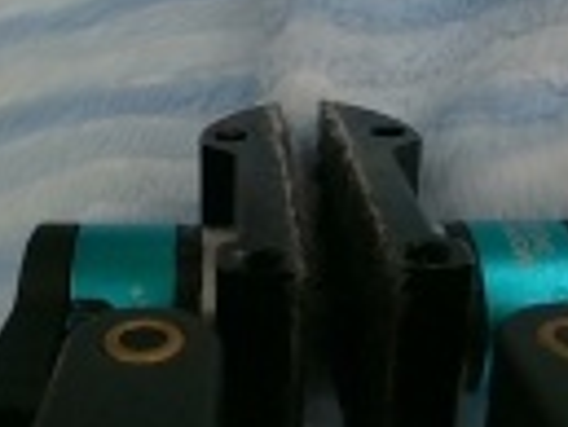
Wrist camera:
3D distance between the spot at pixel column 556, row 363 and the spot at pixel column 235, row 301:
0.026m
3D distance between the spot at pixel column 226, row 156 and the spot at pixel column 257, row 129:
0.006m
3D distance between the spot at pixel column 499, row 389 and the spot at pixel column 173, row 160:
0.076m
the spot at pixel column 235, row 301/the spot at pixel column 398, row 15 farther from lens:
The spot at pixel column 398, row 15
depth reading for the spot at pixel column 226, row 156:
0.098m
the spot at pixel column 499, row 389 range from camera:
0.073m
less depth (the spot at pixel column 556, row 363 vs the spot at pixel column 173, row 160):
The spot at pixel column 556, row 363
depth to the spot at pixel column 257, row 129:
0.102m
